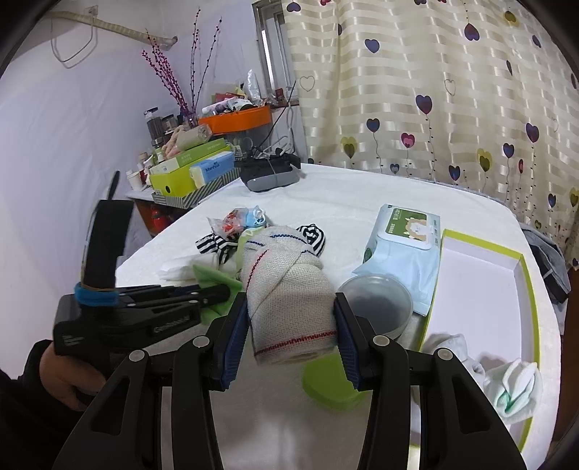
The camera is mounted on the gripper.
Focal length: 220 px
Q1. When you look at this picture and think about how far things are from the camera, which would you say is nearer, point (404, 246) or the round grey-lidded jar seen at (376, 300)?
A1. the round grey-lidded jar seen at (376, 300)

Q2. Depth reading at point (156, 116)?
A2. around 35.8 inches

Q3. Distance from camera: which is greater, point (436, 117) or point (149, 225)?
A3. point (149, 225)

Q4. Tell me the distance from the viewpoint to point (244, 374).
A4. around 7.5 inches

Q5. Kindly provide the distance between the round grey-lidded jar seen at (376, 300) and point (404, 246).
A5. around 2.7 inches

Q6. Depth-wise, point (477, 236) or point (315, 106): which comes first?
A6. point (477, 236)

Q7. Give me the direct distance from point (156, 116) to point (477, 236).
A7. around 54.6 inches

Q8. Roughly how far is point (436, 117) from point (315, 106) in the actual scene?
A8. around 14.9 inches

